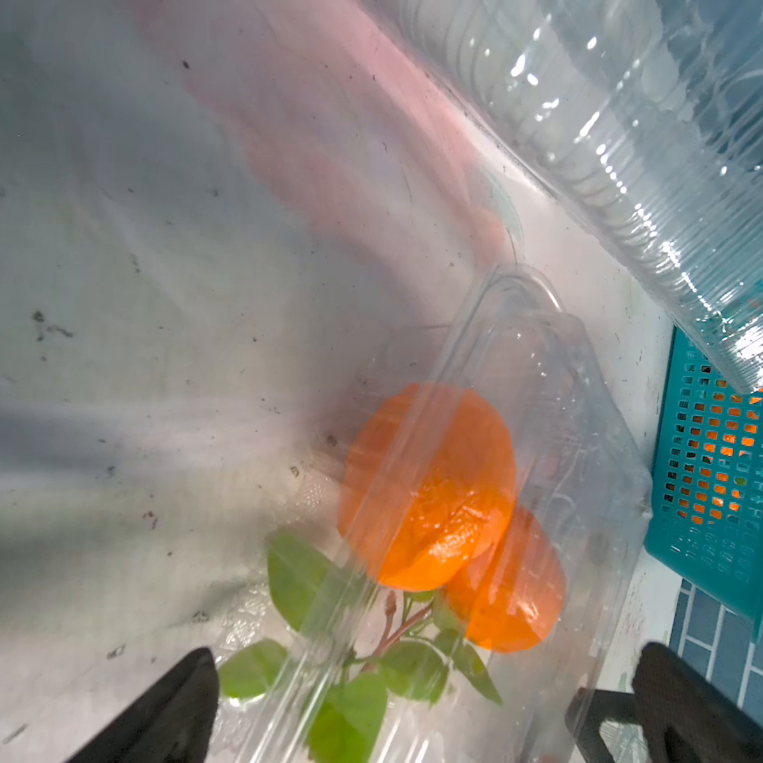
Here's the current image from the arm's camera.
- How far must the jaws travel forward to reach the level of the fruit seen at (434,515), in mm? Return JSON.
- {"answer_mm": 38}
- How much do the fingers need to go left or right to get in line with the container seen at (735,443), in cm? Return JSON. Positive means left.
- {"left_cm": -26.4}
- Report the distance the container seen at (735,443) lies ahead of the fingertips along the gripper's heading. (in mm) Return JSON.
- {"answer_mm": 250}
